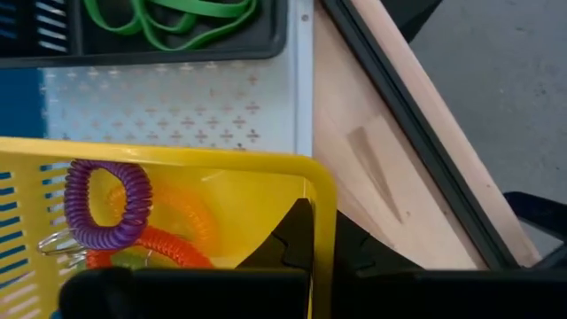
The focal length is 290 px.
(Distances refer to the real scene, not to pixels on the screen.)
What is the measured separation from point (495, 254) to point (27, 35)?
0.38m

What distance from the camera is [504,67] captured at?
3.197ft

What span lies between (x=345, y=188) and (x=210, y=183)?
0.592 ft

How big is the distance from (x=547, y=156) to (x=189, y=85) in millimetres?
1252

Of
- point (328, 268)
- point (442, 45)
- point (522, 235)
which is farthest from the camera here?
point (442, 45)

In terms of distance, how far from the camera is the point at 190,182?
5.62 inches

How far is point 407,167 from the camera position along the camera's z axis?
27.9 cm

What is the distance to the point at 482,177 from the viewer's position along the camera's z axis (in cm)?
26.1

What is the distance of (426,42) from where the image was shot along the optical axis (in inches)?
39.58

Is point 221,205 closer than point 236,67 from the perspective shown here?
Yes

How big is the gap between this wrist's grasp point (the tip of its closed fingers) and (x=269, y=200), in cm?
3.4

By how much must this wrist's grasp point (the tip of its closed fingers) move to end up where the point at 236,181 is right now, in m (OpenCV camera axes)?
(-0.033, -0.009, 0.030)

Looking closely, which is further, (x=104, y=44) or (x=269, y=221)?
(x=104, y=44)

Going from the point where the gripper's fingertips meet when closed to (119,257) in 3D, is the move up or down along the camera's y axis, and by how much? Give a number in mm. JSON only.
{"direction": "down", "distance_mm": 32}

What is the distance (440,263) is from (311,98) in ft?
0.68

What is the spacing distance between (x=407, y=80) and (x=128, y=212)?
0.25 m

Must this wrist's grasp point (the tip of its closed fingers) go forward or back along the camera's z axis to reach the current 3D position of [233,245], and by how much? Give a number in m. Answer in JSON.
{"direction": "forward", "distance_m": 0.039}

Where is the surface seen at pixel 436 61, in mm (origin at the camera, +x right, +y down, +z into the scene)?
(540, -349, 1004)

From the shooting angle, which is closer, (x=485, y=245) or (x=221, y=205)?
(x=221, y=205)

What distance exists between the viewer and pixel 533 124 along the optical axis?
38.29 inches

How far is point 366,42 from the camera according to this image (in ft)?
0.88

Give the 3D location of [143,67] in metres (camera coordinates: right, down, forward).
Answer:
(-0.086, -0.057, 0.175)

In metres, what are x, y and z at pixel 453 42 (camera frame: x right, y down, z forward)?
(0.593, -0.413, 0.992)

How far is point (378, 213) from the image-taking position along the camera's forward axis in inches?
11.32

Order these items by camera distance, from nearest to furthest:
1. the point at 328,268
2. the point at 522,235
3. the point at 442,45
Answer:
1. the point at 328,268
2. the point at 522,235
3. the point at 442,45

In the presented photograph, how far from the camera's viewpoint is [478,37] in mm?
980

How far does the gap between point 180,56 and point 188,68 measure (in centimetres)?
4.4
